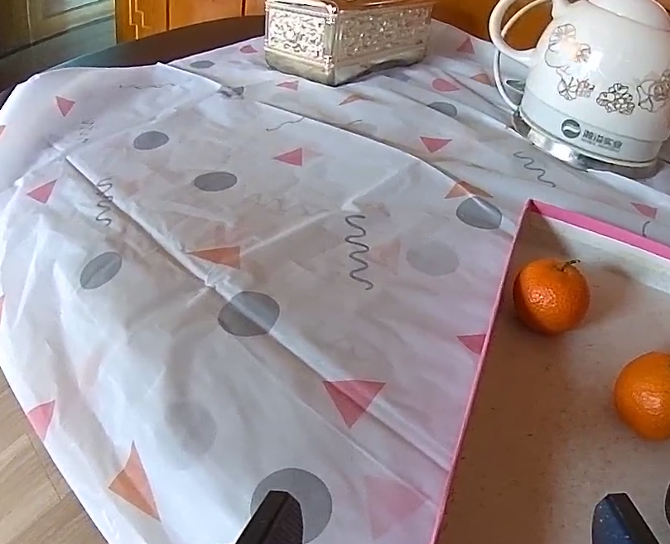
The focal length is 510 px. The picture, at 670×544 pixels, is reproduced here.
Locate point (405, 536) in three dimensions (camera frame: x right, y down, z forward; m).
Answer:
(0.022, 0.094, 0.162)

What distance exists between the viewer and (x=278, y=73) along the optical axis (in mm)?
538

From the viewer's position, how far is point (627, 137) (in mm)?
383

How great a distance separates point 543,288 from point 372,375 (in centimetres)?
9.1

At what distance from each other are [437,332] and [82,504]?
19.0 cm

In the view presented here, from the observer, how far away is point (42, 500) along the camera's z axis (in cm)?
66.1

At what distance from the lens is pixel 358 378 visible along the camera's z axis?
217 millimetres

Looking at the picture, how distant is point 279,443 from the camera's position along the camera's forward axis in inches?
7.54

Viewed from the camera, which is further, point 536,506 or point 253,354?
point 253,354

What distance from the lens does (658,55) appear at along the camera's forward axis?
1.128ft

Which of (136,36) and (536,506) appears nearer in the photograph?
(536,506)

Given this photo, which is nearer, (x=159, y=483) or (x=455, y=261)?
(x=159, y=483)

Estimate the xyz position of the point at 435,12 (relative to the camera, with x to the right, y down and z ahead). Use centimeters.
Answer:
(12.1, -37.6, 65.1)

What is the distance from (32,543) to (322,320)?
701mm

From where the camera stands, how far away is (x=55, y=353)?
0.795ft

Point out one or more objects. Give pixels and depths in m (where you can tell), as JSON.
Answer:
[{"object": "metallic tissue box", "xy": [349, 31], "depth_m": 0.488}, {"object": "pink-rimmed tray", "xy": [489, 369]}, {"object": "white kettle", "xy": [604, 92], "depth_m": 0.368}]

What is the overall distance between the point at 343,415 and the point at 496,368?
0.074 metres

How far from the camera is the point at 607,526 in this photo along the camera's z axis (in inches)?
3.39
